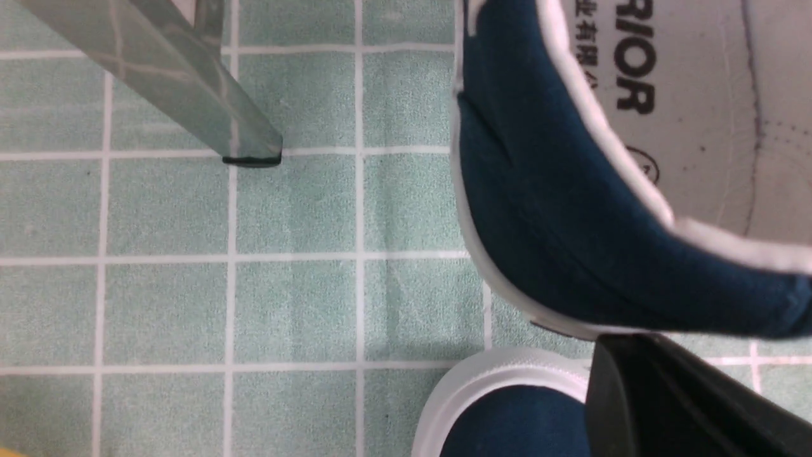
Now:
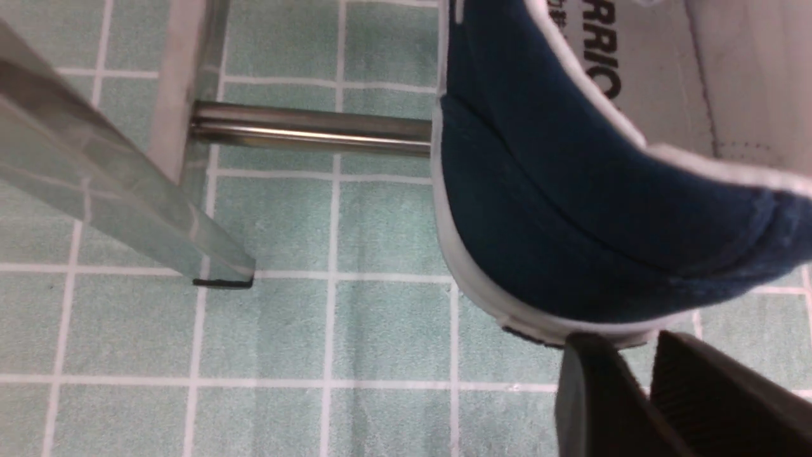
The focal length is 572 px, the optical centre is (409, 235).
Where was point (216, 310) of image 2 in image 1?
[247, 188]
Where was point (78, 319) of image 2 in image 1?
[116, 202]
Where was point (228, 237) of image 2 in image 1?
[248, 101]
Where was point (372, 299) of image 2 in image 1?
[400, 172]
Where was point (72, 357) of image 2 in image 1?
[114, 239]
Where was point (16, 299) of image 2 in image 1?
[56, 186]
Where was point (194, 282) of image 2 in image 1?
[225, 160]
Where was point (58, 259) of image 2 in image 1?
[92, 145]
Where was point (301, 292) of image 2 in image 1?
[329, 168]
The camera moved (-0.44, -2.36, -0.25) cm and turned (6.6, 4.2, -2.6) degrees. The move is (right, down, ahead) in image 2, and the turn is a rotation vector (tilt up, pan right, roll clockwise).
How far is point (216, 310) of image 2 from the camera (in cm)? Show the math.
Same point in image 1: (247, 188)
Lens distortion: small
With the camera's turn undone = (247, 188) rotated by (-6.6, -4.2, 2.6) degrees = (202, 245)
Disparity in y = 245 − 310 = -65 px
Pixels from centre = 245 − 235 = 10 px
Depth = (focal length × move down − pixels from centre × move ahead) / disparity = (572 × (-2.36) − 10 × (-0.25)) / (-65) = (-1349.92 − (-2.5)) / (-65) = -1347.42 / (-65) = 20.7 cm
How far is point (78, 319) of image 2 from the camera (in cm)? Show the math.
Same point in image 1: (116, 202)
Lens distortion: small
With the camera's turn undone = (116, 202) rotated by (-6.6, -4.2, 2.6) degrees = (62, 253)
Disparity in y = 253 − 319 = -66 px
Pixels from centre = 253 − 235 = 18 px
Depth = (focal length × move down − pixels from centre × move ahead) / disparity = (572 × (-2.36) − 18 × (-0.25)) / (-66) = (-1349.92 − (-4.5)) / (-66) = -1345.42 / (-66) = 20.4 cm
